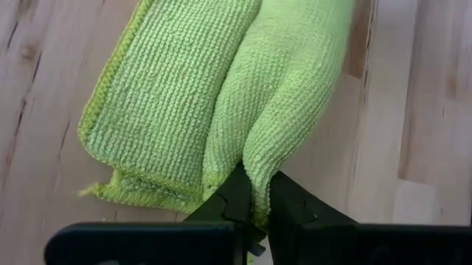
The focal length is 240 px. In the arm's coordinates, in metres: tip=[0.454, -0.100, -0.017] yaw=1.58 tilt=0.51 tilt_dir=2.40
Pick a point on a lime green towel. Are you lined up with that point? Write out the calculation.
Lime green towel: pixel (144, 124)
Going straight down, the gripper lands at: (259, 176)
Gap right in the picture: about -0.050 m
Gap up in the picture: about 0.022 m
Picture right, in the arm's axes = (cos(yaw), sin(yaw)) = (cos(1.58), sin(1.58)) = (-0.009, 1.000)
Picture up, in the arm's axes = (-sin(yaw), cos(yaw)) = (-1.000, -0.009)
Move = gap right * picture right + gap up * picture up = -0.050 * (-0.009, 1.000) + 0.022 * (-1.000, -0.009) = (-0.022, -0.050) m
New position = tip + move = (0.454, -0.100) + (-0.022, -0.050) = (0.432, -0.150) m
Length of the move = sqrt((-0.022)^2 + (-0.050)^2) = 0.055 m
Lined up (within 0.02 m)? 0.055 >= 0.02, so no
